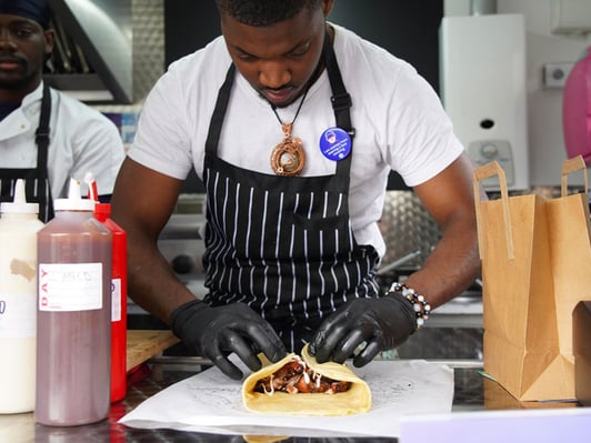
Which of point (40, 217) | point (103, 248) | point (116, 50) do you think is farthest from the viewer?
point (116, 50)

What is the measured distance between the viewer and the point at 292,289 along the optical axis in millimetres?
1667

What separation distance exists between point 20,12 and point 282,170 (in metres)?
1.48

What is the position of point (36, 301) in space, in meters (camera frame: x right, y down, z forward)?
(-0.38, 0.12, 1.03)

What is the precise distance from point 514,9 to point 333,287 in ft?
9.14

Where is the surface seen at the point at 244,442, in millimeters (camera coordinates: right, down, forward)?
(-69, 301, 950)

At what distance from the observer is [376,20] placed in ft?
11.8

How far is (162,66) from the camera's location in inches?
151

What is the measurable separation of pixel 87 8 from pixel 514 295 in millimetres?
2410

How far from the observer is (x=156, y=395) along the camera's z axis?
119cm

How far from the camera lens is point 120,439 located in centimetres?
98

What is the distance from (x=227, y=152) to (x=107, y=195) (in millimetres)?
1003

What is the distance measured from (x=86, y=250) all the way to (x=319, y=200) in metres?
0.76

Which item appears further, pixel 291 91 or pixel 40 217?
pixel 40 217

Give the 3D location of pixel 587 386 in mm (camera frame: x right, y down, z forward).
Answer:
(448, 254, 1062)

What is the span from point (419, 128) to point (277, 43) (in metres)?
0.46

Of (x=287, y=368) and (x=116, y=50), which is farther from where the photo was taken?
(x=116, y=50)

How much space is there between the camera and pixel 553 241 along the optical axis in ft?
3.80

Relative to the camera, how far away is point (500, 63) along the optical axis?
352 cm

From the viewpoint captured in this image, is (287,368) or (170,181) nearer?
(287,368)

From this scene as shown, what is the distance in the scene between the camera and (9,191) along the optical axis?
2.53 meters

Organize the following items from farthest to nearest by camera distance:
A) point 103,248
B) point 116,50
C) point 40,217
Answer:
point 116,50, point 40,217, point 103,248

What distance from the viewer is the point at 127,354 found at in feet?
4.06
